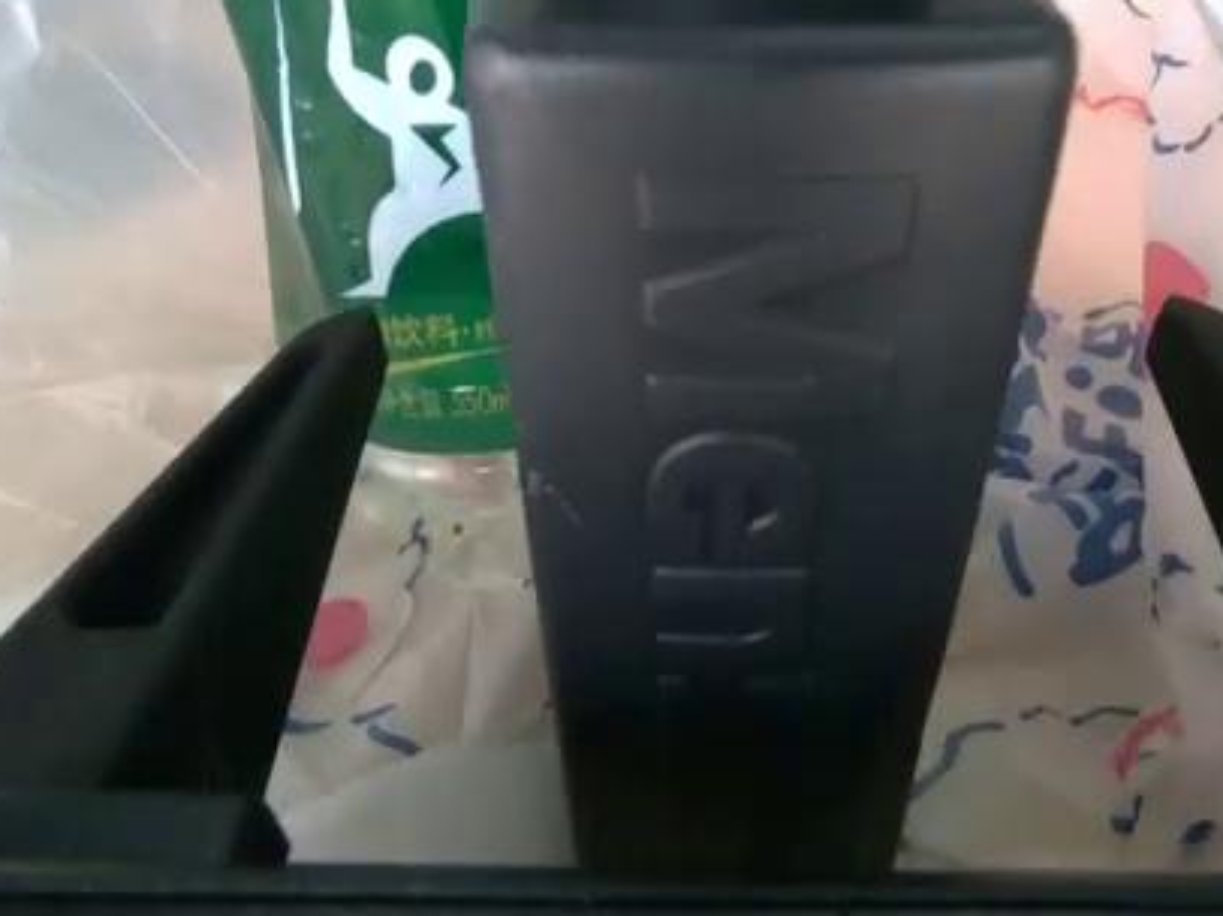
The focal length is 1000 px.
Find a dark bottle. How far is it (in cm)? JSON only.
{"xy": [769, 55], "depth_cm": 5.4}
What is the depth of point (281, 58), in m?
0.134
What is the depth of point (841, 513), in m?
0.075
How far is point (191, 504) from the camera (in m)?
0.086
